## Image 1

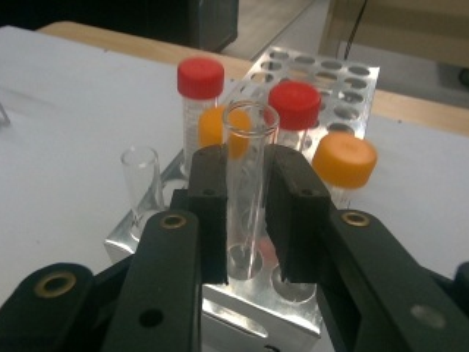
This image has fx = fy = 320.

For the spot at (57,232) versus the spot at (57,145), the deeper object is the spot at (57,145).
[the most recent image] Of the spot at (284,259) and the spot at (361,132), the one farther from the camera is the spot at (361,132).
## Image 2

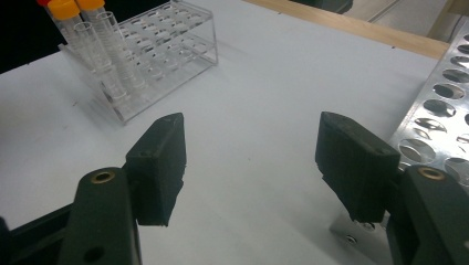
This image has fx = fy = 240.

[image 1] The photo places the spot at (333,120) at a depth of 0.220 m.
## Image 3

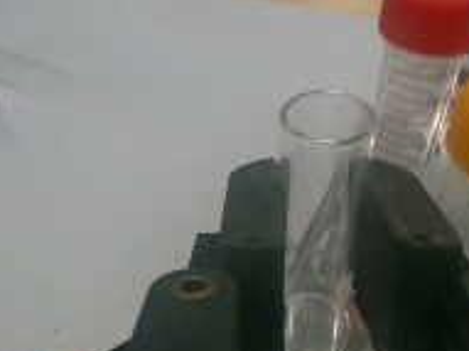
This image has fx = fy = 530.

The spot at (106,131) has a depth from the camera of 0.299 m.
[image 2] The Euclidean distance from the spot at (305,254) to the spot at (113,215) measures 0.159 m.
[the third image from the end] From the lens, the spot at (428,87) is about 1.806 m away.
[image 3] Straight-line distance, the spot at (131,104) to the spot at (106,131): 0.026 m.
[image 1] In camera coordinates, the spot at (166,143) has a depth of 0.310 m.
